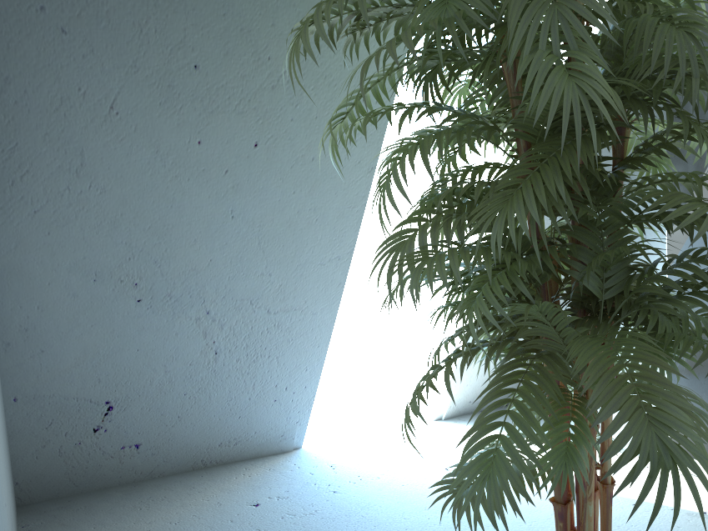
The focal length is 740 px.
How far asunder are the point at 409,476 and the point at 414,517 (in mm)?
367

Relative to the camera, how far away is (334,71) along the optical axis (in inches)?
81.1

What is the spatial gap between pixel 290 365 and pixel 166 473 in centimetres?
70

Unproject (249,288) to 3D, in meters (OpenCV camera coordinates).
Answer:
(-0.35, 0.08, 2.49)

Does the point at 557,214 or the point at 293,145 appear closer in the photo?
the point at 557,214

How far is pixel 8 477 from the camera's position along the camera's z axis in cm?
222

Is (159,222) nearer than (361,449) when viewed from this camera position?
Yes

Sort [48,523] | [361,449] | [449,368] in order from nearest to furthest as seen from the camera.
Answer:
[449,368] < [48,523] < [361,449]

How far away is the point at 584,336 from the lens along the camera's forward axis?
3.99ft

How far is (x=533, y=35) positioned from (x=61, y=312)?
1.72 m

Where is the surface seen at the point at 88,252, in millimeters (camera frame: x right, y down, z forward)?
(-760, -36, 2155)

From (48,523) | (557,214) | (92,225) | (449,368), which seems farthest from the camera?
(48,523)

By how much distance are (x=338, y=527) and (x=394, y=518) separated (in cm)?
19

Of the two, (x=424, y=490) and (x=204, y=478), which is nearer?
(x=424, y=490)

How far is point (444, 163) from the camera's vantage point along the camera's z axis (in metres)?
1.63

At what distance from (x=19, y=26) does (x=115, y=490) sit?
72.4 inches

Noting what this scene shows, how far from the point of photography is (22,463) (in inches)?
103

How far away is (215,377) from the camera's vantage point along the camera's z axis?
2713mm

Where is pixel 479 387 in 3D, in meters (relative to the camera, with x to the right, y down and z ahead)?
(0.59, 0.57, 3.46)

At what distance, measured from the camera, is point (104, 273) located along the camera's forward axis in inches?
87.5

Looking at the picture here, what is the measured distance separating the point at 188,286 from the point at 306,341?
570 millimetres

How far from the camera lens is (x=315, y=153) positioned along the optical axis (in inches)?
87.5

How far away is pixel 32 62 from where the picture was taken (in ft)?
5.75
